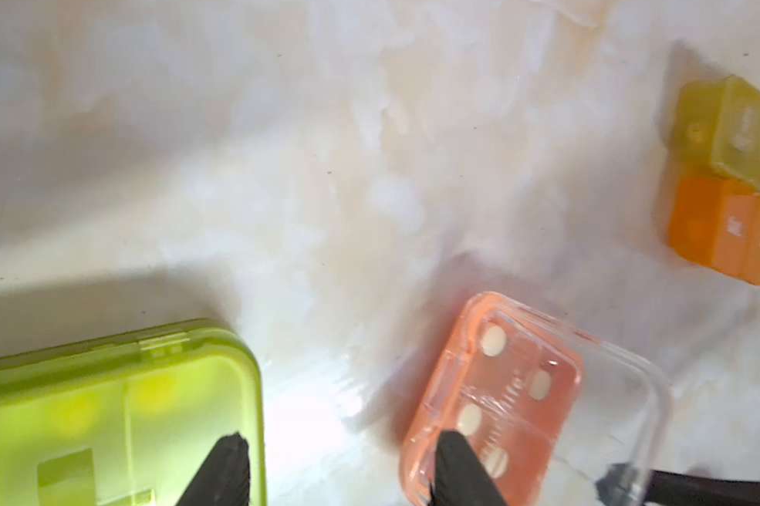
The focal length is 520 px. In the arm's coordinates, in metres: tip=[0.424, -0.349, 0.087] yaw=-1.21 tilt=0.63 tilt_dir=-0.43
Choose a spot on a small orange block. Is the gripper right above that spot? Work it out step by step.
Small orange block: at (727, 220)
Going straight down, the gripper lands at: (242, 372)
Gap right in the picture ≈ 0.242 m
Gap up in the picture ≈ 0.026 m
Picture right, in the arm's axes = (cos(yaw), sin(yaw)) = (cos(-1.21), sin(-1.21)) = (0.353, -0.936)
Picture up, in the arm's axes = (-sin(yaw), cos(yaw)) = (0.936, 0.353)
Move = gap right × picture right + gap up × picture up = 0.242 × (0.353, -0.936) + 0.026 × (0.936, 0.353) = (0.110, -0.217) m
Target = tip + move = (0.424, -0.349) + (0.110, -0.217) = (0.534, -0.566) m
Distance to move = √(0.110² + (-0.217)²) = 0.243 m
Lined up (within 0.02 m)? 0.243 ≥ 0.02, so no
